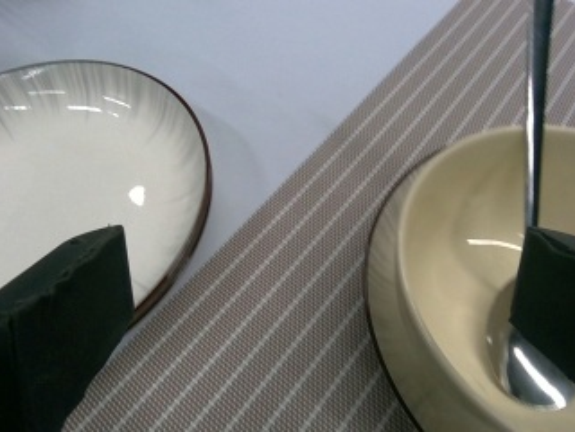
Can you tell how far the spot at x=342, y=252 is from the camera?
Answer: 8.3 inches
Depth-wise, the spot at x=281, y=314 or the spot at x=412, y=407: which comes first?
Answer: the spot at x=412, y=407
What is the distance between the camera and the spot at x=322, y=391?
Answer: 7.0 inches
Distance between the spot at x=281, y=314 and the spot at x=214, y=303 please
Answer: 1.4 inches
